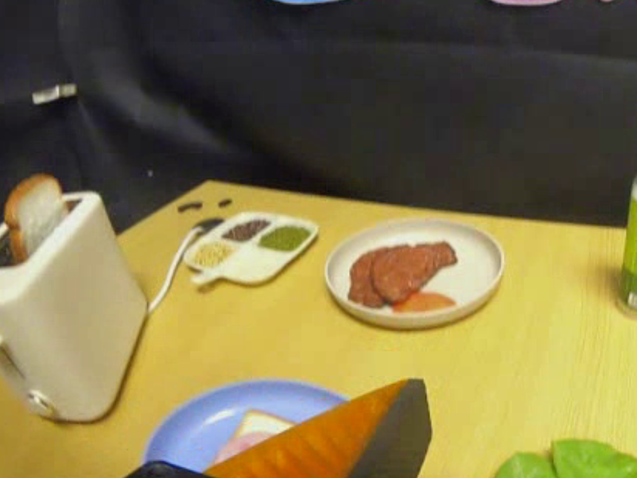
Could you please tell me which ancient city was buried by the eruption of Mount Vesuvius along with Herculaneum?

Pompeii.

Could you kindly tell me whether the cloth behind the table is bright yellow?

No, it's dark.

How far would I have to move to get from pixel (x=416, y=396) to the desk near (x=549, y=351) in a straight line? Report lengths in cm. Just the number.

33.8

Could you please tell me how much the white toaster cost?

I can't tell the toaster's price from a photo.

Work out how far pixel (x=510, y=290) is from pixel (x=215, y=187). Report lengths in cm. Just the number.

62.4

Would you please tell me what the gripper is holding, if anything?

Nothing that I can see.

